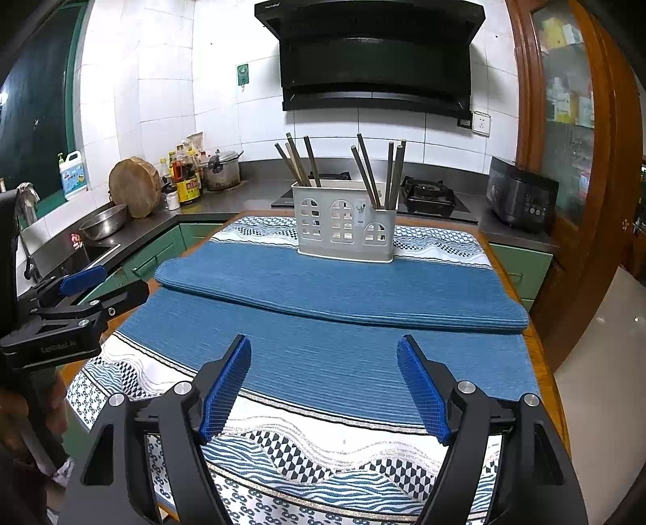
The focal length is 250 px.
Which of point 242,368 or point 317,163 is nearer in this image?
point 242,368

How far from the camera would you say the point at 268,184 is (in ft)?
3.92

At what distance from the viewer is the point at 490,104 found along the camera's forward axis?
0.78 m

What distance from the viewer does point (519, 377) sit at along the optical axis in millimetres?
229

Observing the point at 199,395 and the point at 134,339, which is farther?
the point at 134,339

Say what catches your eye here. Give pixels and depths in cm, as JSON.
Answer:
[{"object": "white plastic utensil holder", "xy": [345, 230], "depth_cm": 44.9}]

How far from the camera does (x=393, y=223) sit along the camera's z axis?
425 mm

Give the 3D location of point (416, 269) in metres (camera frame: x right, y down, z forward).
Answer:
(0.178, -0.010, 0.444)

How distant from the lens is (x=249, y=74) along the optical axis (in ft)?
3.19

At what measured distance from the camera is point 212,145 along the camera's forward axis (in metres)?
1.24

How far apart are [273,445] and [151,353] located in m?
0.23

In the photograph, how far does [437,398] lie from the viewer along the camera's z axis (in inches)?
2.86

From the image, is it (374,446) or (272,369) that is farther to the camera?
(272,369)

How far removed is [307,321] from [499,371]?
0.28 meters

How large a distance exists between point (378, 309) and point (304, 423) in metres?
0.20

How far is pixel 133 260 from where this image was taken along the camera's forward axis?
0.73 metres

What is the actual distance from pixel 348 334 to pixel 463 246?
0.38 m

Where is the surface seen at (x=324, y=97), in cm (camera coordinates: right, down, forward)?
(1.4, -84.0, 95.7)
